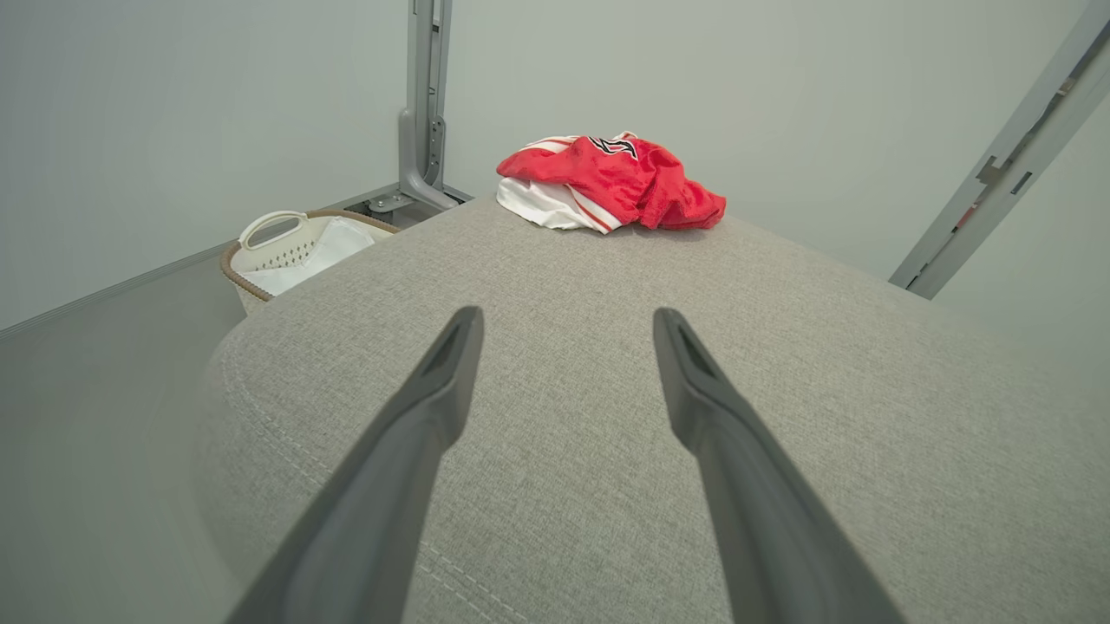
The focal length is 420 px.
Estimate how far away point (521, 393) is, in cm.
23.8
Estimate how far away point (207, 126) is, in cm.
59.0
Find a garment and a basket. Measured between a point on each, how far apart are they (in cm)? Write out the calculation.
Garment: pixel (595, 183), depth ~ 38.1 cm
Basket: pixel (279, 252), depth ~ 67.2 cm
Offset in the image plane ~ 48.2 cm
Depth offset = 67.2 - 38.1 = 29.1 cm
Total distance = sqrt(offset in the image plane**2 + depth offset**2) = sqrt(48.2**2 + 29.1**2) = 56.3 cm
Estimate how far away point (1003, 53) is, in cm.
52.7
